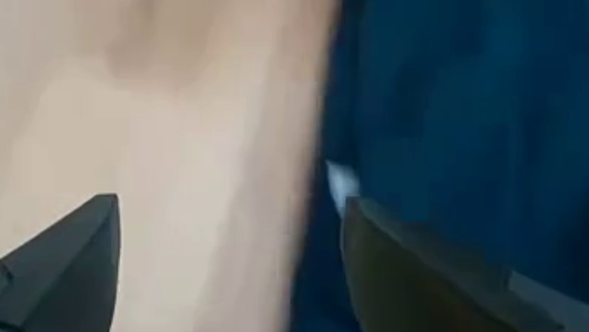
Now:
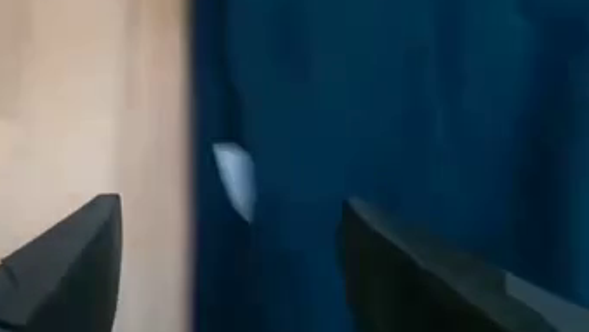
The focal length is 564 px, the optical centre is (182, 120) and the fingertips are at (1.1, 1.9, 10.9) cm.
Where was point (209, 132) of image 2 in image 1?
[327, 154]
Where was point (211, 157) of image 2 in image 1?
[324, 171]
